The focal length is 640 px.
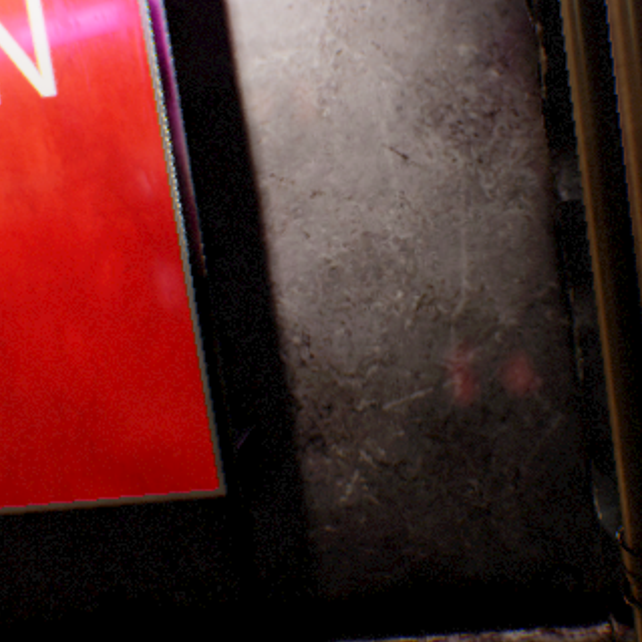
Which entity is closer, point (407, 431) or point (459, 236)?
point (459, 236)

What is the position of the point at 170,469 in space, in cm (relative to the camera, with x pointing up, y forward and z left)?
(-68, 330, 70)

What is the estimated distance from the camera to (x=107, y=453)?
334 cm

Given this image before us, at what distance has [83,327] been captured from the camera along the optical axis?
10.5 feet

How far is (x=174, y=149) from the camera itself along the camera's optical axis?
2935mm

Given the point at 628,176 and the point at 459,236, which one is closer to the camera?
the point at 628,176

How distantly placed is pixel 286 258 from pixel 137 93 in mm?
1212

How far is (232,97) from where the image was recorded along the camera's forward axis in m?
3.47

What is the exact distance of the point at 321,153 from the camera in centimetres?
346

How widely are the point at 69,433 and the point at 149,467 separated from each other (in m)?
0.43

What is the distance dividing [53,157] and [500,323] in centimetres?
240

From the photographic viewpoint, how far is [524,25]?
308cm

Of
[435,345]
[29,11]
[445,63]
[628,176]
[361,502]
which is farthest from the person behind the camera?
[361,502]

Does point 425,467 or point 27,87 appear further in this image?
point 425,467

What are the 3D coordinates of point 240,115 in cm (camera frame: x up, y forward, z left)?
(115, 349, 44)

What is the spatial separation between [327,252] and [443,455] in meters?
1.32

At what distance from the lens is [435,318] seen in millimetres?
3554

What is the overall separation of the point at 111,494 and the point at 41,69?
2.05 metres

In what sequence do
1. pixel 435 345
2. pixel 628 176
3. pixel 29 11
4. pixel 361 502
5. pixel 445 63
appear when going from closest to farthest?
pixel 628 176 → pixel 29 11 → pixel 445 63 → pixel 435 345 → pixel 361 502

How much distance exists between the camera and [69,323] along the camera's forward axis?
3.22m

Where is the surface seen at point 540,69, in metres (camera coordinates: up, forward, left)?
(1.34, 3.17, -1.17)

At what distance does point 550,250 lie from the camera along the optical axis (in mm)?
3347

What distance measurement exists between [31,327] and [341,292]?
1.55 metres
